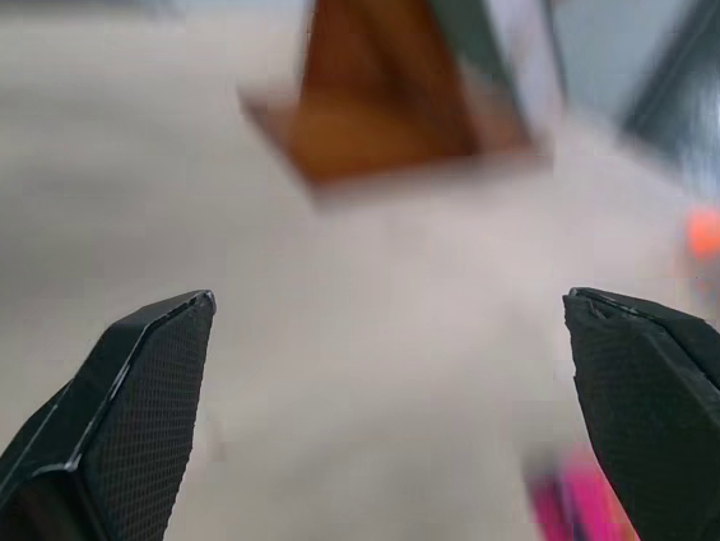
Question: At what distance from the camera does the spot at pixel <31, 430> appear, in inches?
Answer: 2.4 inches

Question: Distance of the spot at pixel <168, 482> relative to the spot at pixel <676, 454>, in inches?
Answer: 2.9 inches

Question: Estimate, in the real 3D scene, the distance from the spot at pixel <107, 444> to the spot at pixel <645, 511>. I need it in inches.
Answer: 2.9 inches

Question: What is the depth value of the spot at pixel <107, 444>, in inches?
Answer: 2.4 inches

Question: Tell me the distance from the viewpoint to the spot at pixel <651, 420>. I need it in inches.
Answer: 2.9 inches

